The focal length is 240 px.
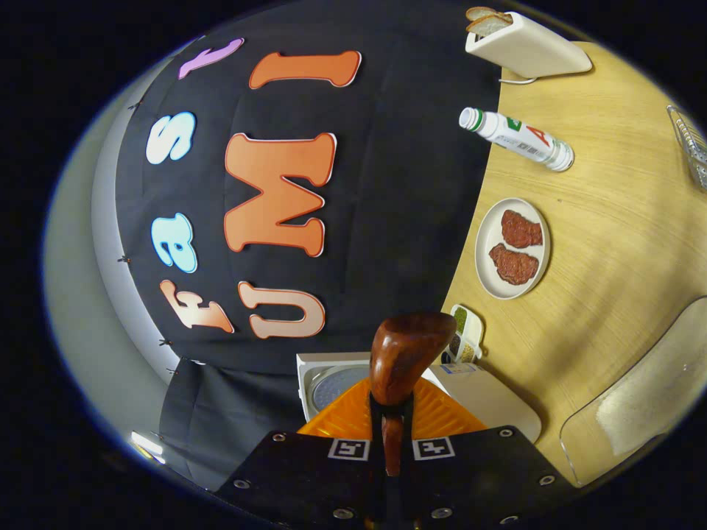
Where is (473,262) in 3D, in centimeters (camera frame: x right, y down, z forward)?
(30.9, -0.9, 55.8)

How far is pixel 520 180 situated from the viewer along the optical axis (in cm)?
36.1

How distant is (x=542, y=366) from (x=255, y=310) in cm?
79.3

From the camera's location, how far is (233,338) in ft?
2.589

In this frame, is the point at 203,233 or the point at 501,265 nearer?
the point at 501,265

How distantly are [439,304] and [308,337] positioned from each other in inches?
18.47

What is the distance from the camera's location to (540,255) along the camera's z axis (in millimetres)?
301

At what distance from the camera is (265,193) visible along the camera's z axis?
56.2cm

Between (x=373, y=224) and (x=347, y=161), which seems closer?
(x=347, y=161)

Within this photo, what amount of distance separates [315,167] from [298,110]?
0.186 meters

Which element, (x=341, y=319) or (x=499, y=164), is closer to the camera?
(x=499, y=164)

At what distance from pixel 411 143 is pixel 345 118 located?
0.581ft

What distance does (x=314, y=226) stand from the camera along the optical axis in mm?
612

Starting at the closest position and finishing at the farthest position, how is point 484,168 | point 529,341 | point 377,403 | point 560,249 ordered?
point 377,403, point 560,249, point 529,341, point 484,168

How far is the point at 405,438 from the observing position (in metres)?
0.067

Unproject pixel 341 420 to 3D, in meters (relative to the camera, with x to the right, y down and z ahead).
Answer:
(-0.008, 0.077, 0.083)

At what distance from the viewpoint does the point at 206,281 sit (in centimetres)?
68.2

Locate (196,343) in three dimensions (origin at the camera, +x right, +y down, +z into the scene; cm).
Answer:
(-69.9, 36.9, 80.6)

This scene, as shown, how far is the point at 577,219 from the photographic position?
22.7 cm

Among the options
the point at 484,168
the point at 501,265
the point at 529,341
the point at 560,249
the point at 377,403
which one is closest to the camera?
the point at 377,403

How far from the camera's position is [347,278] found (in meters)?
0.692

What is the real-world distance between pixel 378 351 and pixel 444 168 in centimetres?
59.3

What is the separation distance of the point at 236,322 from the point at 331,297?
376mm
